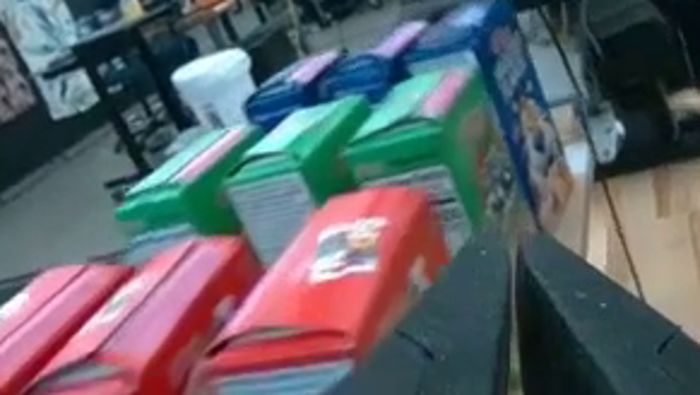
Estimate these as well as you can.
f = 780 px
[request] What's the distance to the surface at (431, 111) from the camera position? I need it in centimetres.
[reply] Somewhere near 28.8 cm.
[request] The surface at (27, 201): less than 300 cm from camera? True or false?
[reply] False.
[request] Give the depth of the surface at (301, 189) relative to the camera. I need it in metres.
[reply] Looks like 0.311 m.
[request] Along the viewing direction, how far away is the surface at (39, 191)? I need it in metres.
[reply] It's about 5.652 m away.
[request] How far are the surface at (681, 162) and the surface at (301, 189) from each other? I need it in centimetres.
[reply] Around 54.6 cm, point to point.
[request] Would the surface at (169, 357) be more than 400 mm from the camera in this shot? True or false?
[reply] False.
